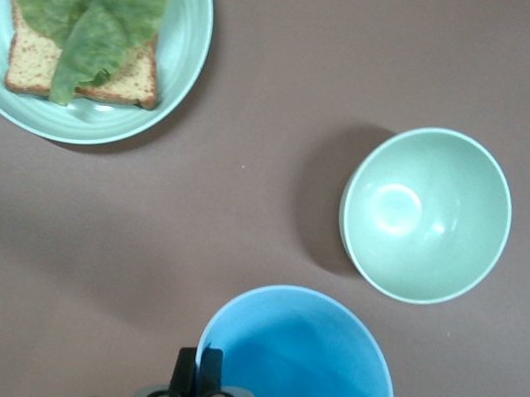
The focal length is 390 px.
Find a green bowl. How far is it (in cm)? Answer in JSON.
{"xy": [426, 215], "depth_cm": 33.9}
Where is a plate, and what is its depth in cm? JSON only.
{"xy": [182, 57], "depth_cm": 31.3}
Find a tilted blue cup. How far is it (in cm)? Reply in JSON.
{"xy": [310, 359], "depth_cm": 18.4}
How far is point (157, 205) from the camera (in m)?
0.33
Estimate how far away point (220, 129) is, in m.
0.33
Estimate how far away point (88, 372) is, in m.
0.34
